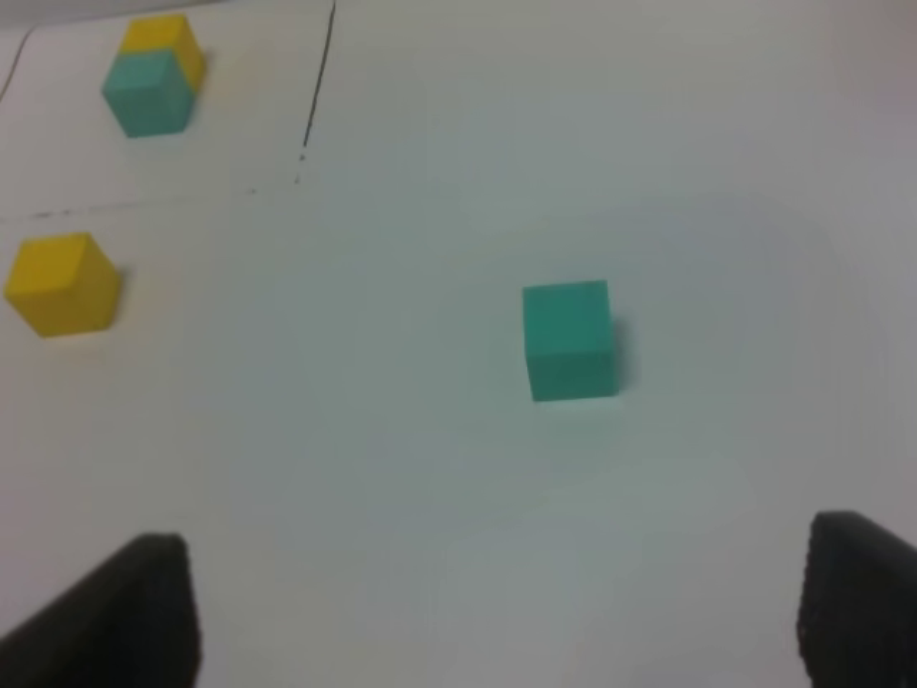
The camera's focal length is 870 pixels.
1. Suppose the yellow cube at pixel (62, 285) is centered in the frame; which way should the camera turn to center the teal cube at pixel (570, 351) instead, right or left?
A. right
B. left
A
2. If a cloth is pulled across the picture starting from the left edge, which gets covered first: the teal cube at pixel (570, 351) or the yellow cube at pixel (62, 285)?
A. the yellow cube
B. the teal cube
A
